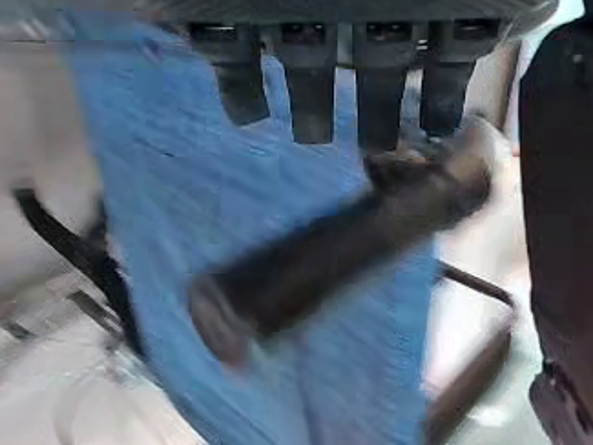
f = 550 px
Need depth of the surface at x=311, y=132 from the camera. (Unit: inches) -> 6.0 inches
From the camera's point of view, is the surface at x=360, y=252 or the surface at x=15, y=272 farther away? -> the surface at x=15, y=272
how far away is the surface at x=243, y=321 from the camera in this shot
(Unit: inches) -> 6.0 inches
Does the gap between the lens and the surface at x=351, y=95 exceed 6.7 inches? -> yes
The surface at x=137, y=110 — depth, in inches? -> 17.4 inches
